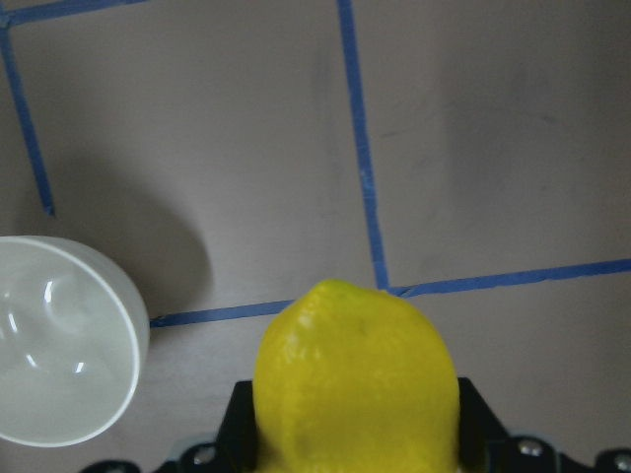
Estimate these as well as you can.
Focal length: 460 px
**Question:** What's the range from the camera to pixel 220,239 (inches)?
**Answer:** 13.7 in or so.

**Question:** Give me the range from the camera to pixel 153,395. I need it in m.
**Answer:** 0.384 m from the camera.

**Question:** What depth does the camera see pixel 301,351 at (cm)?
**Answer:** Looks like 13.9 cm.

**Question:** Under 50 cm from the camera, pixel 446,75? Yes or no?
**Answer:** Yes

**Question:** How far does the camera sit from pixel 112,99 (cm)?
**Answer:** 32.6 cm or so.

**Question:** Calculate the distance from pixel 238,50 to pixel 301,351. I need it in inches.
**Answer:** ~9.6 in

